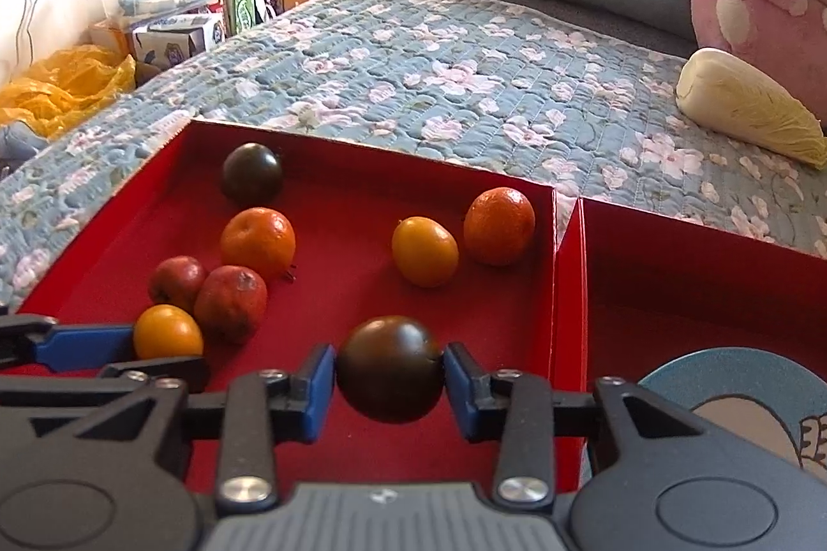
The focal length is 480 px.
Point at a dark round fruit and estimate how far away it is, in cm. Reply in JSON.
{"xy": [390, 369], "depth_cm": 12.2}
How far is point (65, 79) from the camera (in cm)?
93.1
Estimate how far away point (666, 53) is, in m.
0.525
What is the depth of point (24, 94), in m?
0.848
